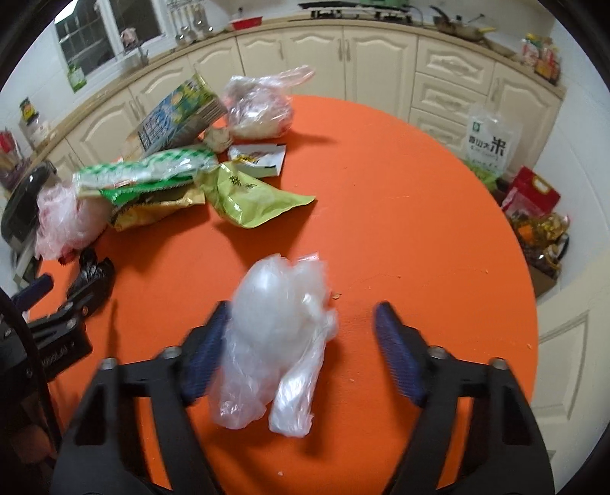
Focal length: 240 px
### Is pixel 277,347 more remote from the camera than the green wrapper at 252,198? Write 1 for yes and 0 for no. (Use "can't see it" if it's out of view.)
0

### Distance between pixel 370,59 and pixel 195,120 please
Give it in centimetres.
126.8 cm

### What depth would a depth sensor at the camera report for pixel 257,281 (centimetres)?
9.6 cm

